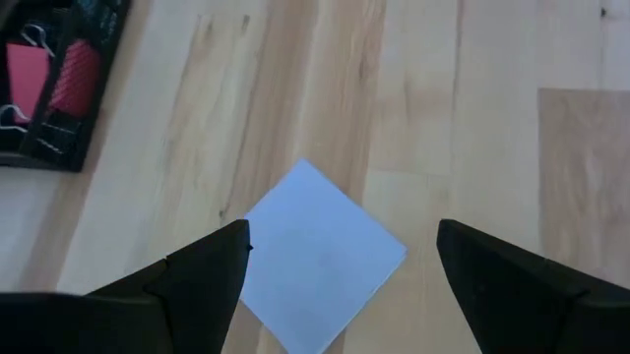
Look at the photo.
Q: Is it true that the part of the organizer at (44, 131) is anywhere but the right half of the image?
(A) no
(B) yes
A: (B) yes
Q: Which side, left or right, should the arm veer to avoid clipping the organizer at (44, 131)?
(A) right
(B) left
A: (A) right
